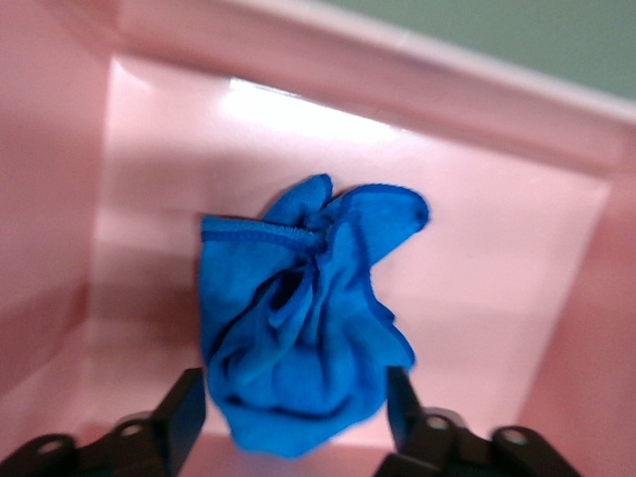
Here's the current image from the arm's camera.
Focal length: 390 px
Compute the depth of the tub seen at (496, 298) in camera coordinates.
25.1 cm.

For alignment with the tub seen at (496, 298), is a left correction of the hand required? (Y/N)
N.

